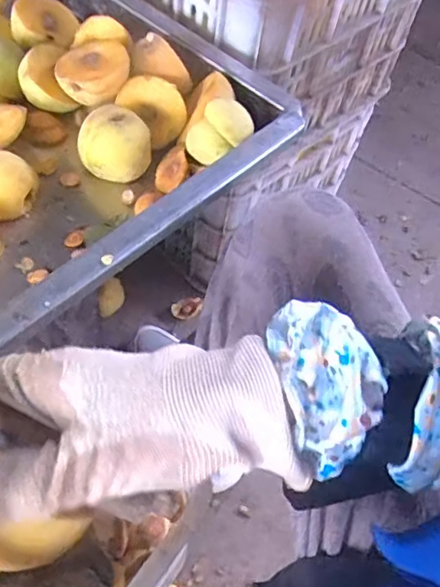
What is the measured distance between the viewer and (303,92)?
65.5cm

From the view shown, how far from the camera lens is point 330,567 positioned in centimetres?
36.6

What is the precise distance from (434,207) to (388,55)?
431 mm

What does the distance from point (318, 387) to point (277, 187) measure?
1.991 ft

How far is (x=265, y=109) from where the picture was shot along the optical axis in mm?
510

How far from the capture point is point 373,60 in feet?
2.371

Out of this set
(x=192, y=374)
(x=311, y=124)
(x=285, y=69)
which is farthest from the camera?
(x=311, y=124)

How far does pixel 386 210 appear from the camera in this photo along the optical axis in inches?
42.57

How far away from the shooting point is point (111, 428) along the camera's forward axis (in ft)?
0.748

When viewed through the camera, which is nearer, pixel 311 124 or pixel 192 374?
pixel 192 374

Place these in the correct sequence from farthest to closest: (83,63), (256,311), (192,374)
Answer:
(83,63) → (256,311) → (192,374)

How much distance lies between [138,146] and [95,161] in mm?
40

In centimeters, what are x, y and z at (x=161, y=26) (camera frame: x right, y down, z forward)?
(-5.7, -26.1, 53.7)

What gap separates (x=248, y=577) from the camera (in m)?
0.701

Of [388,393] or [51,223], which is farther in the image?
[51,223]

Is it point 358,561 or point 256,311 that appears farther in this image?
point 256,311

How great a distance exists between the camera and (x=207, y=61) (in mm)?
521

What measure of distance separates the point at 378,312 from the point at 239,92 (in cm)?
25.3

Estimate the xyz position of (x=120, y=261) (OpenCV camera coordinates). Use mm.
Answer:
(-68, -22, 385)

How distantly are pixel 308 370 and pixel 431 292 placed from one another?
32.46 inches

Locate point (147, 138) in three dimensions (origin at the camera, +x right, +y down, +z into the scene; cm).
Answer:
(-6.1, -13.1, 46.9)

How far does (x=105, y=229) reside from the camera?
46.1 centimetres

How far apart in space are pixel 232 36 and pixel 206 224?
0.295m
